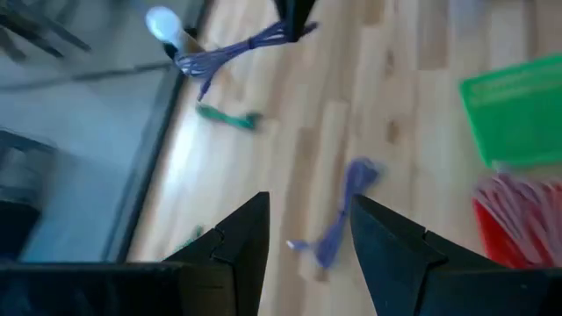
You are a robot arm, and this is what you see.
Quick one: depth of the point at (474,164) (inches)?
14.1in

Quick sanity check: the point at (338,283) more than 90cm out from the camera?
No

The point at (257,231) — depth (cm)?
8.1cm

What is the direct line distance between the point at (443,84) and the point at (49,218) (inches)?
115.4in

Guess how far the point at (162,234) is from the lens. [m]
0.542m

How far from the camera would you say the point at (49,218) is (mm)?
2312mm

